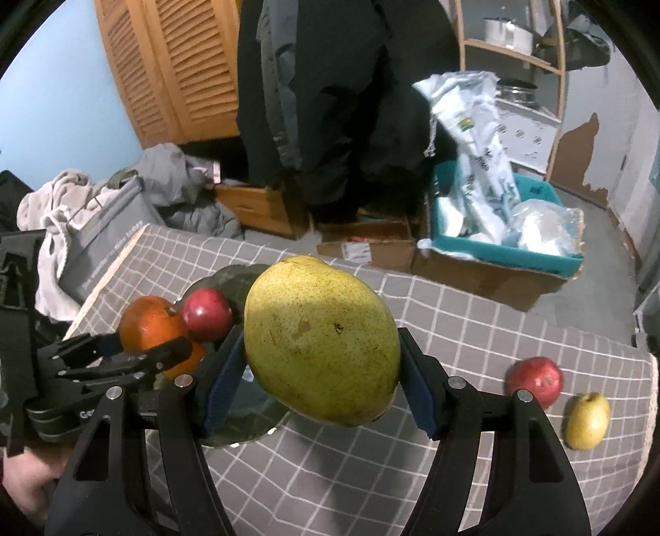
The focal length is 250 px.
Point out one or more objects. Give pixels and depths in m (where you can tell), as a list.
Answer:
- plate [231, 276]: 0.363 m
- big yellow-green pear [321, 340]: 0.080 m
- small pear [588, 420]
- red apple [535, 379]

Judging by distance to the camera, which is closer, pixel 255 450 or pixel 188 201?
pixel 255 450

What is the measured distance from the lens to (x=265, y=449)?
0.733 feet

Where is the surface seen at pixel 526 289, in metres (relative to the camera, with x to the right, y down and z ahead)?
(0.448, 0.049, 0.415)

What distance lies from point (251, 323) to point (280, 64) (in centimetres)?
52.4

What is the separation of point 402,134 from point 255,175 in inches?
15.15

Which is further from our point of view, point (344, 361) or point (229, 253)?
point (229, 253)

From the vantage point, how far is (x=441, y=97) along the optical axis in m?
0.32

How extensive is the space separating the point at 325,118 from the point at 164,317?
0.43 metres

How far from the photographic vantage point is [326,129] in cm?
44.0

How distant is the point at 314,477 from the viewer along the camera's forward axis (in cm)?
18.6

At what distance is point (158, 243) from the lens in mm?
480

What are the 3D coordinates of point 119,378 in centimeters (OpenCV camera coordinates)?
(-10.8, 6.0, 9.6)

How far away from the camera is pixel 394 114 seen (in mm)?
457

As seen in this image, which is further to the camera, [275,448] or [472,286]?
[472,286]

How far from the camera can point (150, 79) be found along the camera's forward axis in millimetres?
571

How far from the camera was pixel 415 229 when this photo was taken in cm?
72.0

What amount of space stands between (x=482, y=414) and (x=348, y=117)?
0.51 m
